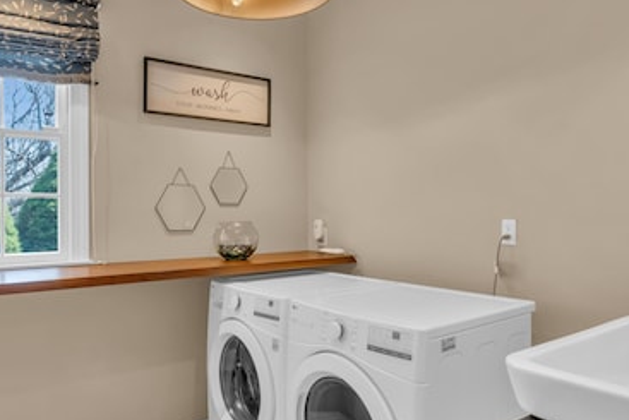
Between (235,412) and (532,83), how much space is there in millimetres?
1900

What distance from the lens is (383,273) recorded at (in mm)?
2628

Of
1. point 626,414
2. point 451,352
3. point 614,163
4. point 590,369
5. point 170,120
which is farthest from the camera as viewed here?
point 170,120

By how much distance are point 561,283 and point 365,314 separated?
0.81 m

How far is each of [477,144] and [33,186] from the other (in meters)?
2.06

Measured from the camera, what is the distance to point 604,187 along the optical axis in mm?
1776

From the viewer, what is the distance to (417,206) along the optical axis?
244cm

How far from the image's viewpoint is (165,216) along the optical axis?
256 cm

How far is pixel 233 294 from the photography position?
2167 millimetres

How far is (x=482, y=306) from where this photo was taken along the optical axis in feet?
5.87

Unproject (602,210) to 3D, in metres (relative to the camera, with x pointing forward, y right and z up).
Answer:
(1.78, 1.03, 0.00)

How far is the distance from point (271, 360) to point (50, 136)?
4.94ft

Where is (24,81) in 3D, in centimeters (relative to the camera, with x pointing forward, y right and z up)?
(227, -136, 60)

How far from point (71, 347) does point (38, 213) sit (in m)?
0.65

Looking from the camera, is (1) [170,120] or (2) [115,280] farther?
(1) [170,120]

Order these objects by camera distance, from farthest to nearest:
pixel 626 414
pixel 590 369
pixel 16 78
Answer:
pixel 16 78
pixel 590 369
pixel 626 414

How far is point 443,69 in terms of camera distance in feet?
7.62

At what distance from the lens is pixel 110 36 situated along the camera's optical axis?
2385mm

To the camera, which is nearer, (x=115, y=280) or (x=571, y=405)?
(x=571, y=405)

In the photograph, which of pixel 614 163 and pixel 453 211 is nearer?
pixel 614 163

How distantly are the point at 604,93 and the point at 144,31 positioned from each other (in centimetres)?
209

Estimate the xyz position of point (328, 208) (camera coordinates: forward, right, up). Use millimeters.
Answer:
(2992, 81, 9)

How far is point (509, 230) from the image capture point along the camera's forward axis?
6.73 feet
